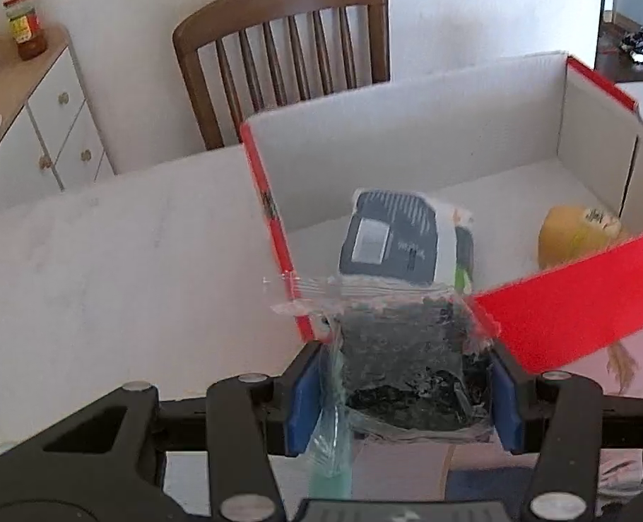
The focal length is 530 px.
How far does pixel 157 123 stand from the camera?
116.9cm

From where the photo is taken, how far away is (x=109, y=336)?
0.39 metres

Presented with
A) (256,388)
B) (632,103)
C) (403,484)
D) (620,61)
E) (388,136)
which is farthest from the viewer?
(620,61)

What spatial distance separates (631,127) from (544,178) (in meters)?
0.11

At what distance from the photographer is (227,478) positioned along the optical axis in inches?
2.82

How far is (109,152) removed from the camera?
1.19 meters

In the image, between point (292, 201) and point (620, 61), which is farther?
point (620, 61)

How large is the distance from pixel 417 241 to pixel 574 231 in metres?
0.11

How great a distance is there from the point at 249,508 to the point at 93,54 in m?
1.19

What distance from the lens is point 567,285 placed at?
0.24 m

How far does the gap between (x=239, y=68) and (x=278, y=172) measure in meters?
0.74

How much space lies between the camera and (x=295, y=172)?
0.40 meters

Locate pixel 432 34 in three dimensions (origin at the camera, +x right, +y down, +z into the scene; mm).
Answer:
(250, -529, 1139)

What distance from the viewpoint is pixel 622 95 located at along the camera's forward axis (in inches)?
13.16

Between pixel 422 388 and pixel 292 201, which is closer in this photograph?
pixel 422 388

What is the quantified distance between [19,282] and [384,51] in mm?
888

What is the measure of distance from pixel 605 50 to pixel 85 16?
2.45 meters

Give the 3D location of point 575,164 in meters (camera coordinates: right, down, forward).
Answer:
(0.227, -0.086, 0.431)

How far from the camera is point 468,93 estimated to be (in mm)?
395

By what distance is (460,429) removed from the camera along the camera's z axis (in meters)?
0.12

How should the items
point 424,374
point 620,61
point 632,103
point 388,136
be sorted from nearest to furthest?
point 424,374 < point 632,103 < point 388,136 < point 620,61

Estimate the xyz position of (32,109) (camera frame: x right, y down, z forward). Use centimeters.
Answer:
(-50.6, -24.4, 78.5)

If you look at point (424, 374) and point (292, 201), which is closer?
point (424, 374)
